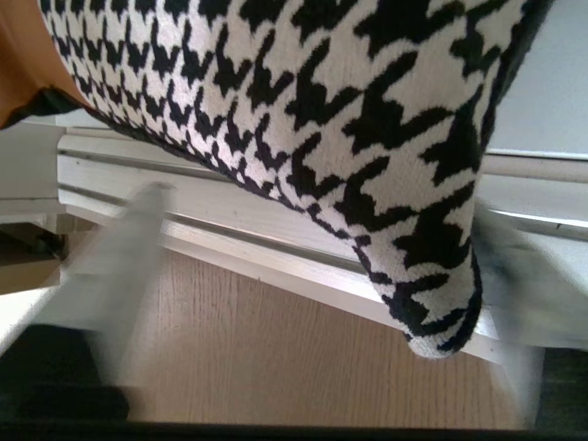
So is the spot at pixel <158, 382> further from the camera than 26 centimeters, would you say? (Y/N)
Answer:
Y.
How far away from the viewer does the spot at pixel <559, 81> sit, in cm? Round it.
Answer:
18 centimeters.
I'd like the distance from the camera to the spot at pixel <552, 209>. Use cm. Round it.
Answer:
19 centimeters.
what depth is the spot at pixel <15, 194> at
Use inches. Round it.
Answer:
17 inches.
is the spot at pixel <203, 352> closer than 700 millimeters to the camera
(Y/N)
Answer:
Y.
